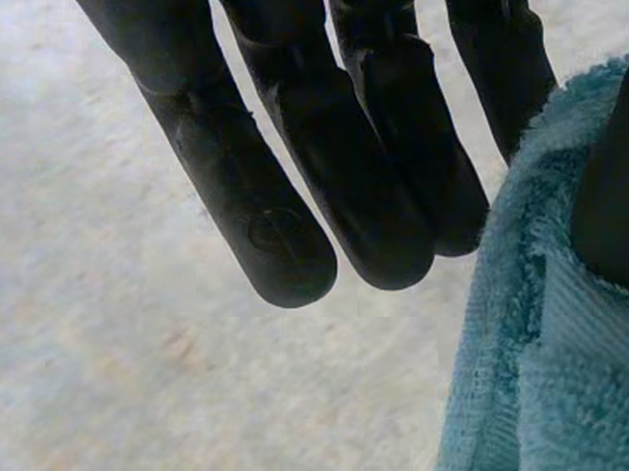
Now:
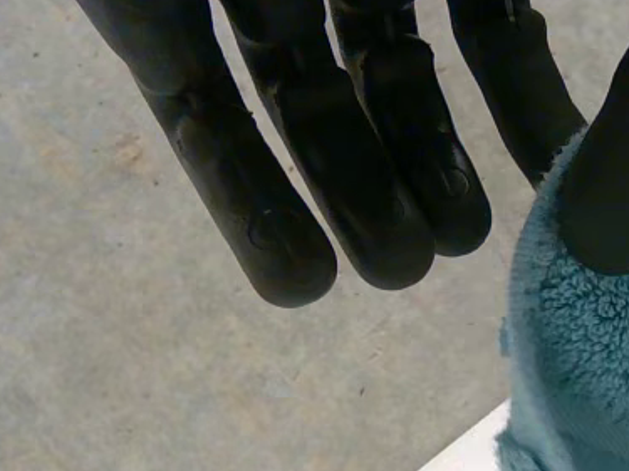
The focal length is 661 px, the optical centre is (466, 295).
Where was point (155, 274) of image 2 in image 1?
[224, 455]
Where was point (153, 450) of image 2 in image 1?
out of view
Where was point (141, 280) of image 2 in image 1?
[213, 464]
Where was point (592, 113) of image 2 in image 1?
hidden
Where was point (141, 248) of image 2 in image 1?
[208, 434]
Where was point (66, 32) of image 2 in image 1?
[104, 250]
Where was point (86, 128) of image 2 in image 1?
[137, 333]
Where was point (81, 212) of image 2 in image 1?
[146, 412]
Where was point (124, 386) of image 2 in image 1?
out of view
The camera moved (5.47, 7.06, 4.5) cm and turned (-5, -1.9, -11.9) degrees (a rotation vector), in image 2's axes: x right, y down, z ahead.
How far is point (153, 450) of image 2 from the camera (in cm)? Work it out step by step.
In image 1: out of view, so can't triangulate
Estimated depth ≈ 61.4 cm
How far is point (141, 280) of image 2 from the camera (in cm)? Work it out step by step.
In image 1: (213, 464)
Lens distortion: small
Corrected for the turn = (213, 464) rotated by (5, 1.9, 11.9) degrees = (219, 351)
Disparity in x = 219 − 141 = 78 px
Pixels from centre = 219 − 466 = -247 px
Depth = (focal length × move right − pixels from centre × move ahead) / disparity = (661 × 5.47 − (-247) × 4.5) / 78 = (3615.67 − (-1111.5)) / 78 = 4727.17 / 78 = 60.6 cm
